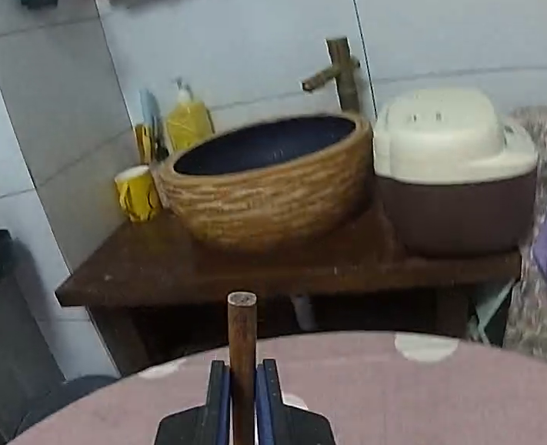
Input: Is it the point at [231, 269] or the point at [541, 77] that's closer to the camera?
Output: The point at [231, 269]
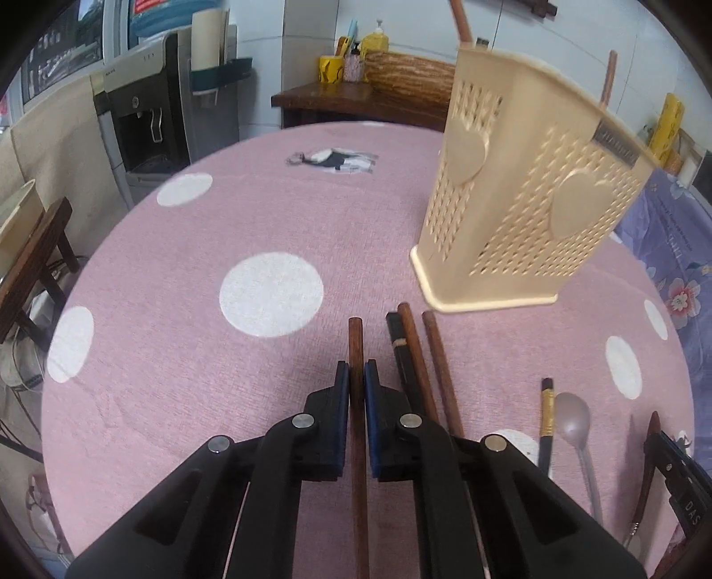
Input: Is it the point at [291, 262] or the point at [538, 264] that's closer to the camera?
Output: The point at [538, 264]
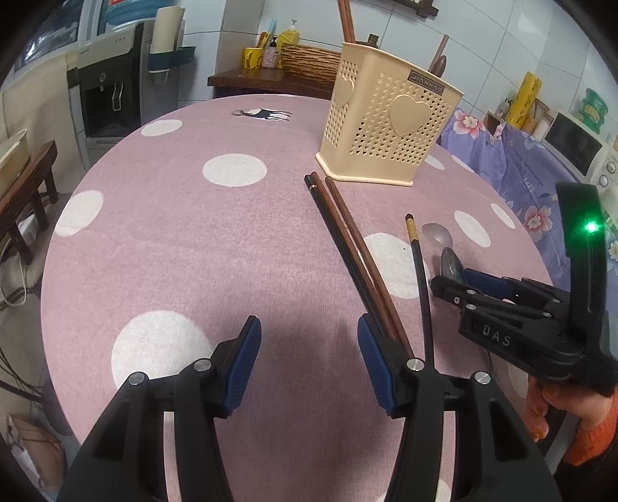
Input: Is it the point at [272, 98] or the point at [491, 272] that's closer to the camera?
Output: The point at [491, 272]
